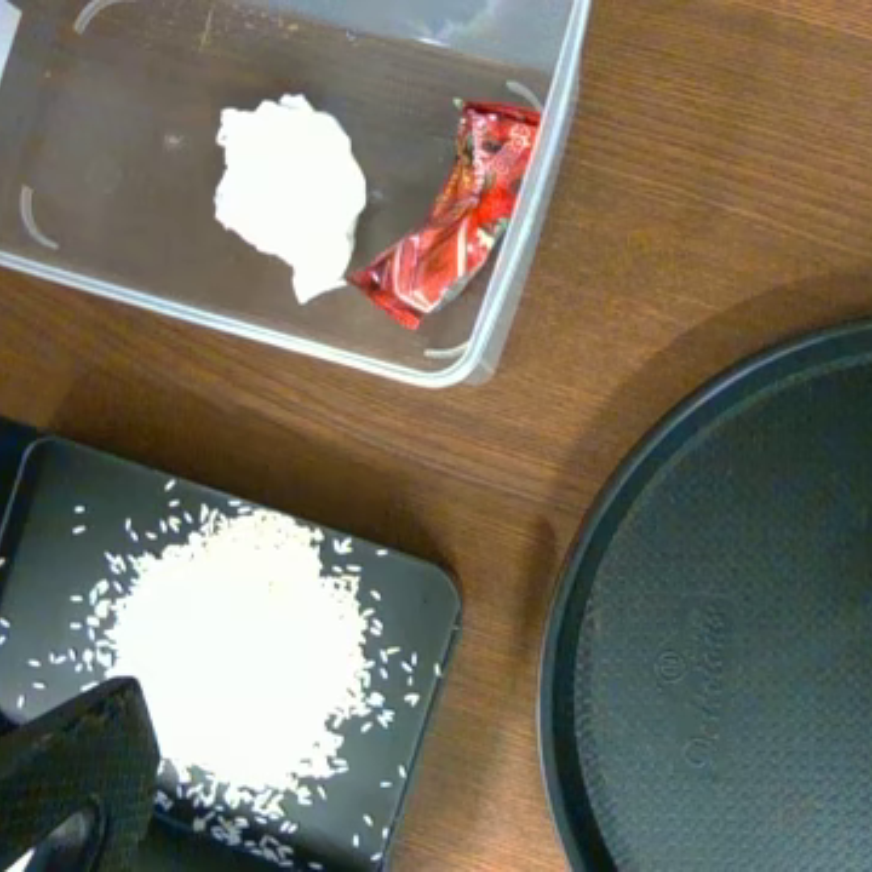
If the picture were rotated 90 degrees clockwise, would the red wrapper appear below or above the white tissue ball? below
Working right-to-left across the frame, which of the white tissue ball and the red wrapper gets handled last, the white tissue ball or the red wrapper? the white tissue ball
